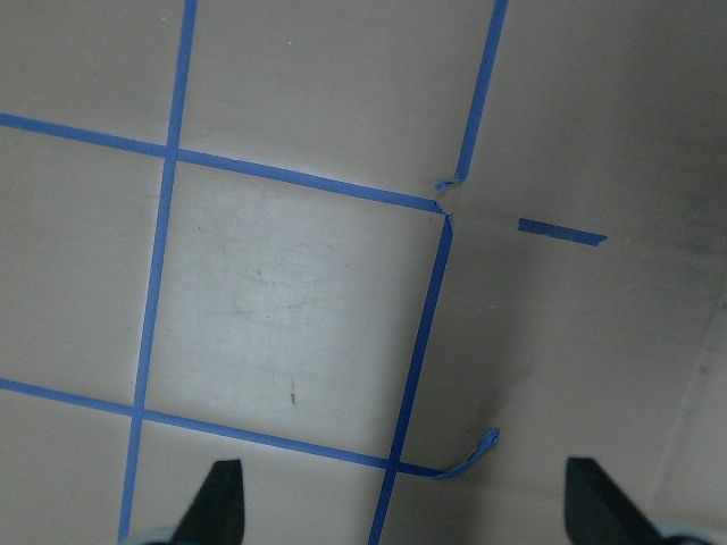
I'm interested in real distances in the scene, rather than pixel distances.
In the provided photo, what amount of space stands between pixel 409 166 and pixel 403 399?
0.207m

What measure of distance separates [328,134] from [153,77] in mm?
152

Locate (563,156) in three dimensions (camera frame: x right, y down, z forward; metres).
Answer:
(0.161, -0.095, 0.431)

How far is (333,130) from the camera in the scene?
43.5 cm

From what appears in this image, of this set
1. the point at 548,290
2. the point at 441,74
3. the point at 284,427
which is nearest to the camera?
the point at 441,74

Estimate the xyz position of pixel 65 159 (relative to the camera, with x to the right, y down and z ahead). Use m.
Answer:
(-0.259, -0.096, 0.448)

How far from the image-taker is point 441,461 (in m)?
0.486

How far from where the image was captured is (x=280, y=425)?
486 millimetres

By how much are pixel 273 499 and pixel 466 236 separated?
30.6 cm

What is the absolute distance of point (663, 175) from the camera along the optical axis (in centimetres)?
43.1

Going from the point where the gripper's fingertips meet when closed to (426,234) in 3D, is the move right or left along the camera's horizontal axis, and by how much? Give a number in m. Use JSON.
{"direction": "right", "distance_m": 0.038}

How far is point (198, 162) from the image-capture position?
44.5 cm

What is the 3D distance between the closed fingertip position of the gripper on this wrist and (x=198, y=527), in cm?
6.9

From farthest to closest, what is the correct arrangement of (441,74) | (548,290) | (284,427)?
1. (284,427)
2. (548,290)
3. (441,74)

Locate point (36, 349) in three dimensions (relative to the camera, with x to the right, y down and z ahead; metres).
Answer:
(-0.305, 0.071, 0.481)

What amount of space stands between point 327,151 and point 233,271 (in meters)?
0.133

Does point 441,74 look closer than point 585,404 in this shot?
Yes

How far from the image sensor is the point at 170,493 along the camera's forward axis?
1.652 ft

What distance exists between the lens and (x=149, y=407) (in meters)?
0.488

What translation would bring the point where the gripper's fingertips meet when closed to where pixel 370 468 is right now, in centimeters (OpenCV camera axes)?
(-0.9, 12.5, 32.9)

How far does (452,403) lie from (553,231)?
176 mm

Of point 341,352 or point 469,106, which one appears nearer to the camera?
point 469,106

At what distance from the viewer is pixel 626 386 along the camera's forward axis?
46.5cm

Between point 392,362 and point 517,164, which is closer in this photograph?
point 517,164

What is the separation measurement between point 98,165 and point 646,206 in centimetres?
46.4

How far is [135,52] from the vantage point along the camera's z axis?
0.430 meters

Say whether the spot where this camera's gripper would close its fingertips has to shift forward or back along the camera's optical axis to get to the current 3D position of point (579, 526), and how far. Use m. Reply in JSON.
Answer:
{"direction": "back", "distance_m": 0.025}
